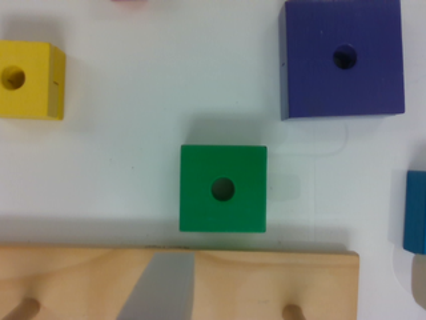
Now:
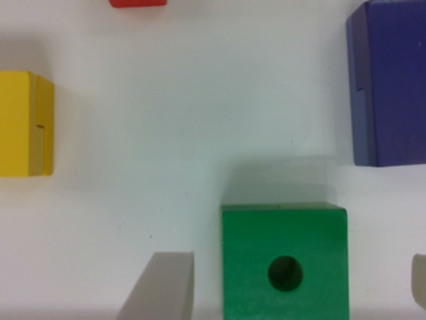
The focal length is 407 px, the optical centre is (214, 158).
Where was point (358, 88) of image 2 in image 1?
[282, 64]
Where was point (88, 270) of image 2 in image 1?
[87, 189]
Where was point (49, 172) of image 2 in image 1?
[61, 118]
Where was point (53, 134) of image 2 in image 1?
[64, 90]
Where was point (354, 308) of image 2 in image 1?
[277, 223]
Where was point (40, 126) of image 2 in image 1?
[56, 82]
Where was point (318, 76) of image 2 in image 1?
[257, 55]
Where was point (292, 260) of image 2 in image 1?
[230, 182]
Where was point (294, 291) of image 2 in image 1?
[228, 201]
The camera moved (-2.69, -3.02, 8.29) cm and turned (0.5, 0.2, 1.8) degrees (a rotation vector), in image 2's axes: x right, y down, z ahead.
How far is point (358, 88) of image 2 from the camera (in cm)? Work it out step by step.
Same point in image 1: (282, 64)
Lens distortion: small
Corrected for the turn = (282, 64) rotated by (-0.5, -0.2, -1.8) degrees = (277, 66)
Shift in x = 277 − 358 = -81 px
Pixels from centre = 277 − 214 = 63 px
Depth = (focal length × move right − pixels from centre × move ahead) / shift = (407 × (-2.69) − 63 × 8.29) / (-81) = (-1094.83 − 522.27) / (-81) = -1617.1 / (-81) = 20.0 cm
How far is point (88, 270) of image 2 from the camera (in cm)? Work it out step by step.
Same point in image 1: (87, 189)
Lens distortion: small
Corrected for the turn = (87, 189) rotated by (-0.5, -0.2, -1.8) degrees = (86, 197)
Shift in y = 197 − 270 = -73 px
Pixels from centre = 197 − 158 = 39 px
Depth = (focal length × move down − pixels from centre × move ahead) / shift = (407 × (-3.02) − 39 × 8.29) / (-73) = (-1229.14 − 323.31) / (-73) = -1552.45 / (-73) = 21.3 cm
